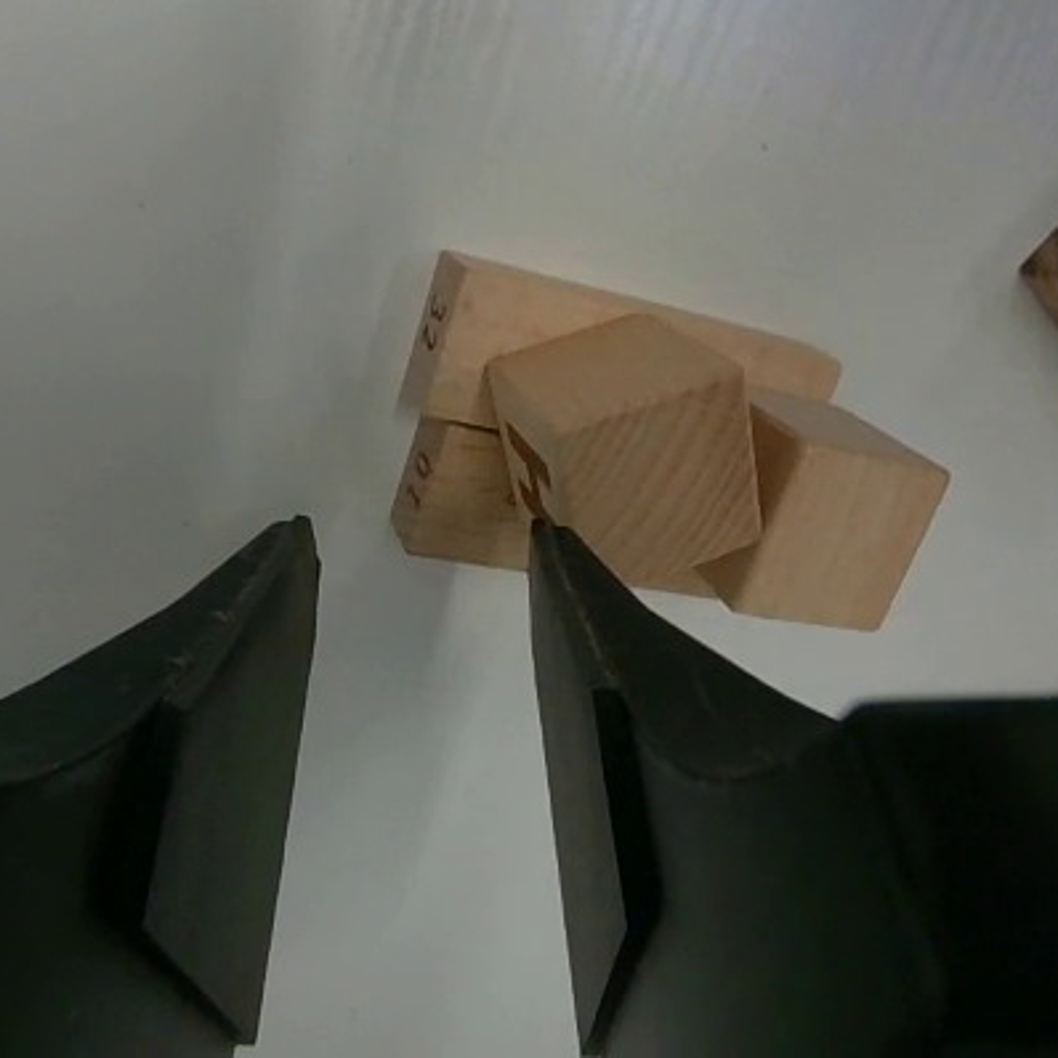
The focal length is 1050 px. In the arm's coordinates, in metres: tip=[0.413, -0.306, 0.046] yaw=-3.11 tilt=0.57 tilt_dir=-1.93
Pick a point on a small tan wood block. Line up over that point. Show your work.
Small tan wood block: pixel (854, 498)
Spot straight below the gripper: (377, 459)
Gap right in the picture ≈ 0.067 m
Gap up in the picture ≈ 0.002 m
Picture right, in the arm's axes = (cos(yaw), sin(yaw)) = (cos(-3.11), sin(-3.11)) = (-1.000, -0.032)
Picture up, in the arm's axes = (-sin(yaw), cos(yaw)) = (0.032, -1.000)
Move = gap right × picture right + gap up × picture up = 0.067 × (-1.000, -0.032) + 0.002 × (0.032, -1.000) = (-0.067, -0.004) m
Goal = tip + move = (0.413, -0.306) + (-0.067, -0.004) = (0.346, -0.310) m
Length of the move = √((-0.067)² + (-0.004)²) = 0.067 m
Lined up before the move (within 0.02 m)? 0.067 ≥ 0.02, so no
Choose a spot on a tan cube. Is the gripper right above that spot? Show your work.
Tan cube: pixel (623, 413)
Spot straight below the gripper: (377, 459)
Gap right in the picture ≈ 0.028 m
Gap up in the picture ≈ 0.020 m
Picture right, in the arm's axes = (cos(yaw), sin(yaw)) = (cos(-3.11), sin(-3.11)) = (-1.000, -0.032)
Picture up, in the arm's axes = (-sin(yaw), cos(yaw)) = (0.032, -1.000)
Move = gap right × picture right + gap up × picture up = 0.028 × (-1.000, -0.032) + 0.020 × (0.032, -1.000) = (-0.027, -0.021) m
Goal = tip + move = (0.413, -0.306) + (-0.027, -0.021) = (0.386, -0.327) m
Length of the move = √((-0.027)² + (-0.021)²) = 0.034 m
Lined up (within 0.02 m)? 0.034 ≥ 0.02, so no
